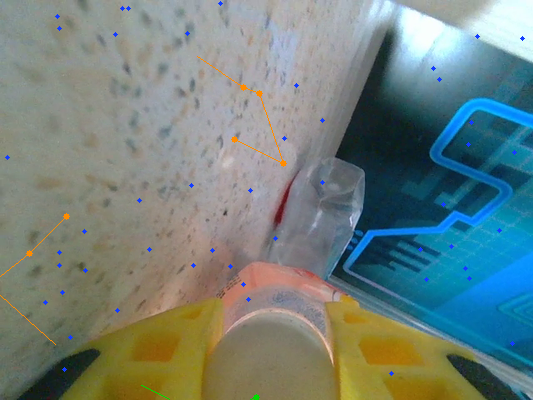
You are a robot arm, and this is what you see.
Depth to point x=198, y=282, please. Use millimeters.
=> 124
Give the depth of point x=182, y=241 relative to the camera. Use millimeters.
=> 90
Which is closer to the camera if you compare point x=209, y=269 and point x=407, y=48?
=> point x=209, y=269
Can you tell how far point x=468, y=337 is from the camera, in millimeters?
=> 879
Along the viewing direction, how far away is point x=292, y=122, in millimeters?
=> 151
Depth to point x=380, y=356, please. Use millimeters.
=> 66
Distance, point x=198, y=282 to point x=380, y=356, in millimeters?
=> 76
